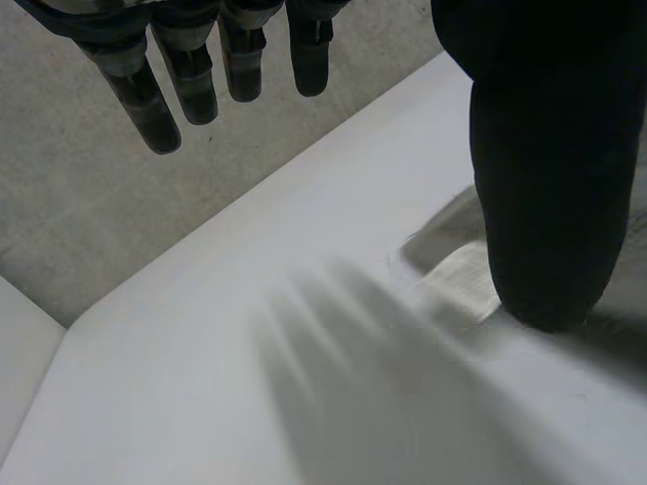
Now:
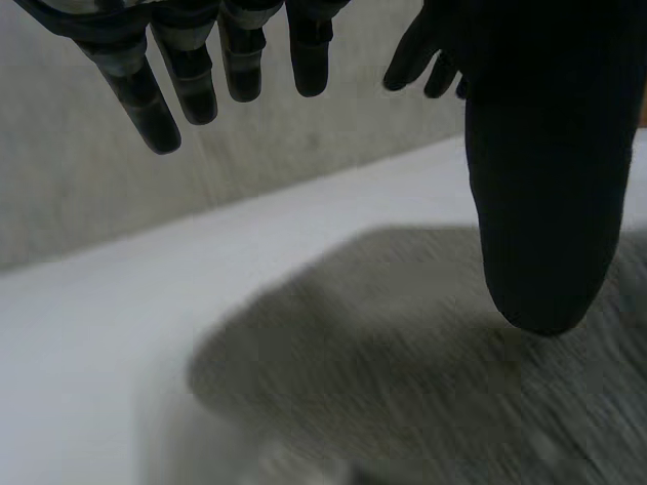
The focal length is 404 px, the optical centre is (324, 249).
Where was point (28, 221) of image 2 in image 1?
[194, 179]
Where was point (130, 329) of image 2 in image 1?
[361, 225]
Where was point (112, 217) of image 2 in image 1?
[259, 155]
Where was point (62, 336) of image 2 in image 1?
[296, 251]
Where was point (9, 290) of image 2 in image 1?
[208, 239]
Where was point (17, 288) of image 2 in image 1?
[214, 235]
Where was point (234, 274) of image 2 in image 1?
[426, 155]
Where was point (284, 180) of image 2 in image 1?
[405, 68]
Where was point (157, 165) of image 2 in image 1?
[283, 90]
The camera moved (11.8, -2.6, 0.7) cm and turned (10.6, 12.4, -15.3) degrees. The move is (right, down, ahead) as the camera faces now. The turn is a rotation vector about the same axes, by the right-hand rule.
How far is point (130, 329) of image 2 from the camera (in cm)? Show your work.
Match in image 1: (361, 225)
Lens distortion: small
With the camera's turn undone = (361, 225) rotated by (-10.6, -12.4, 15.3) degrees = (269, 298)
Disparity in x = 269 - 130 = 139 px
Pixels from centre = 269 - 324 = -55 px
Depth = (focal length * move right - pixels from centre * move ahead) / disparity = (404 * 11.8 - (-55) * 0.7) / 139 = (4767.2 - (-38.5)) / 139 = 4805.7 / 139 = 34.6 cm
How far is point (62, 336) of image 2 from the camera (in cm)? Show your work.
Match in image 1: (296, 251)
Lens distortion: small
With the camera's turn undone = (296, 251) rotated by (-10.6, -12.4, 15.3) degrees = (195, 308)
Disparity in x = 195 - 62 = 133 px
Pixels from centre = 195 - 324 = -129 px
Depth = (focal length * move right - pixels from centre * move ahead) / disparity = (404 * 11.8 - (-129) * 0.7) / 133 = (4767.2 - (-90.3)) / 133 = 4857.5 / 133 = 36.5 cm
